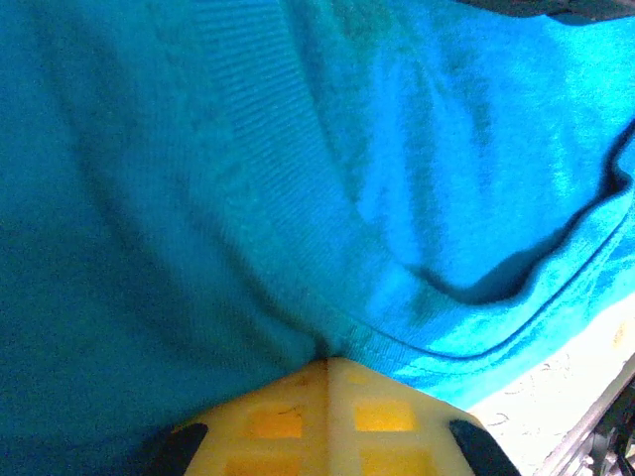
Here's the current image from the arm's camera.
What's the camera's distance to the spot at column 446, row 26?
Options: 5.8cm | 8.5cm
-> 8.5cm
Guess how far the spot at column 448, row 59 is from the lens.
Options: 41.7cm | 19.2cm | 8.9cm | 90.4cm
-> 8.9cm
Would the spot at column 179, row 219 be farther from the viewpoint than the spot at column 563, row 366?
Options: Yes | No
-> No
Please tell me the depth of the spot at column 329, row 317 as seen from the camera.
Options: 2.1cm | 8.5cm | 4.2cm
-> 8.5cm
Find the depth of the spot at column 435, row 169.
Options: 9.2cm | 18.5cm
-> 9.2cm
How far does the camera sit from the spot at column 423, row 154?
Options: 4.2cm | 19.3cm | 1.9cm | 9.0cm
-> 9.0cm
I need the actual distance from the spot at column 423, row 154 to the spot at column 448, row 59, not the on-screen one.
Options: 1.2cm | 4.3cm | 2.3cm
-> 2.3cm
